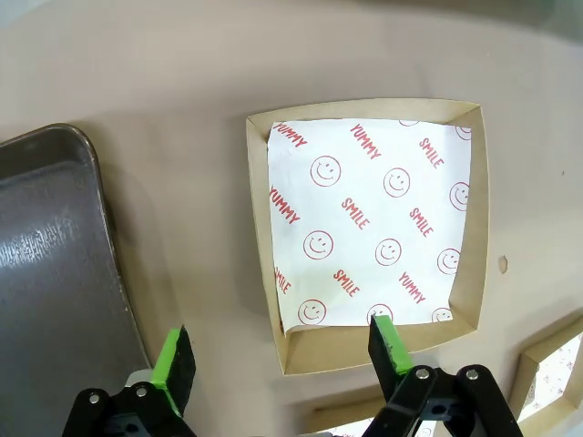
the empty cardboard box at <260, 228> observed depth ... 0.177 metres.
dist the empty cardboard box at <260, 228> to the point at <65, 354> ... 0.176 metres.
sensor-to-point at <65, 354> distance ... 0.193 metres.
